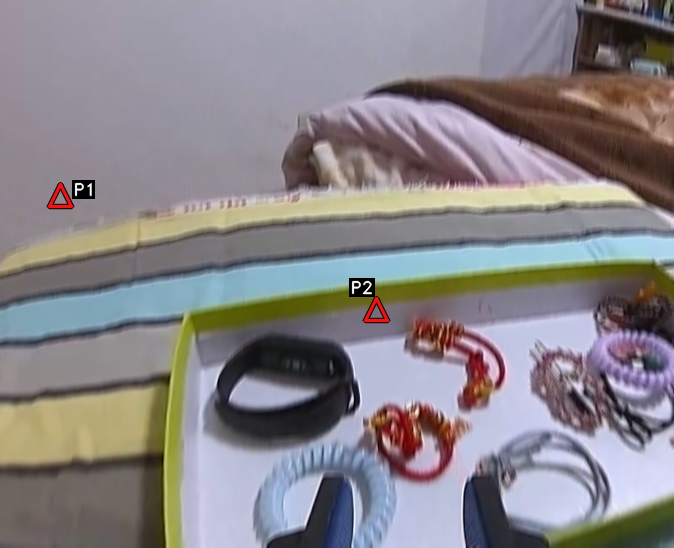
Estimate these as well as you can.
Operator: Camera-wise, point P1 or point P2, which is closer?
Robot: Point P2
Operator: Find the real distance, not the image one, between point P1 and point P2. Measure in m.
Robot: Approximately 1.113 meters
